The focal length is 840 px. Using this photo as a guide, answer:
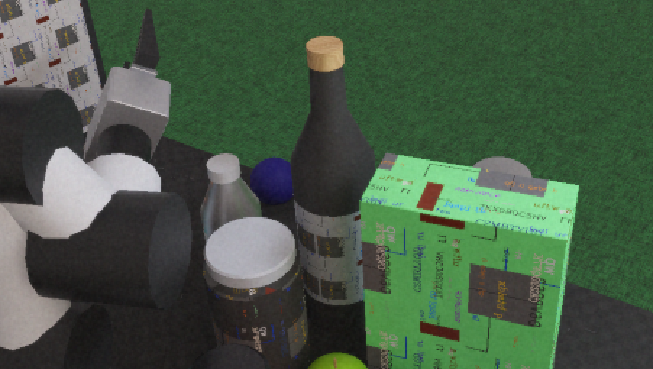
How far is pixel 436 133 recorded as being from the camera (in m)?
2.641

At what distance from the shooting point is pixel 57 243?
620 mm

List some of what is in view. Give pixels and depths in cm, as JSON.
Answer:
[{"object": "jar", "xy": [259, 294], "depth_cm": 69.5}, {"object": "bottle", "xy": [330, 196], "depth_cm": 72.4}, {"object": "box", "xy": [465, 284], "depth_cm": 65.7}]

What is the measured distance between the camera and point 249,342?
0.727 m

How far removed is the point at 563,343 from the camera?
2.633 feet

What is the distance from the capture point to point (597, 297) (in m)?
0.847

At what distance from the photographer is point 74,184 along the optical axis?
619 millimetres

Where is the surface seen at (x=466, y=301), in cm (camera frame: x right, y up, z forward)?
(11.2, -9.3, 66.8)

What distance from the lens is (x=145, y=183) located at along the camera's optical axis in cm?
67.8

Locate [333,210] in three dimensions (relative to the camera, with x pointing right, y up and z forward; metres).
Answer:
(0.006, -0.023, 0.734)

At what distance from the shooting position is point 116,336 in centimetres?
84.7
